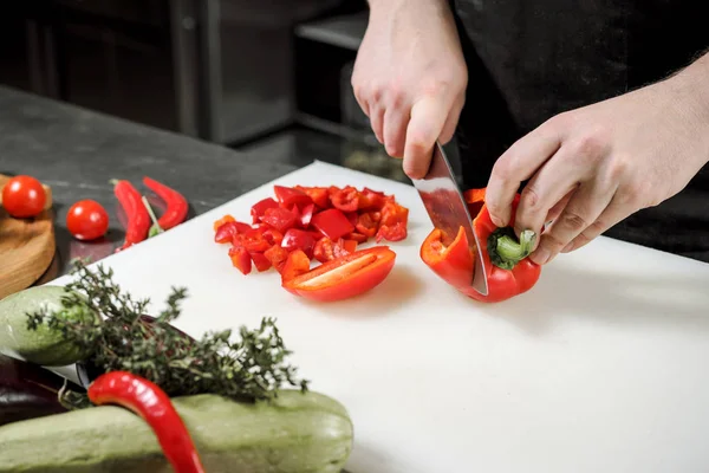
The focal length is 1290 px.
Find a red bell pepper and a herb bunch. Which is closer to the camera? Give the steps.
Red bell pepper: pixel (494, 256), depth: about 102.5 cm
Herb bunch: pixel (167, 342), depth: about 79.3 cm
Comparison: 79.3 < 102.5
Closer to the camera: herb bunch
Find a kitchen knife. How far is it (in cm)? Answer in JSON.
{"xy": [450, 211], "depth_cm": 104.5}
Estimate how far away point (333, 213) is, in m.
1.12
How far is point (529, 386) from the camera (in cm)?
95.3
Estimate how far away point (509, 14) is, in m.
1.20
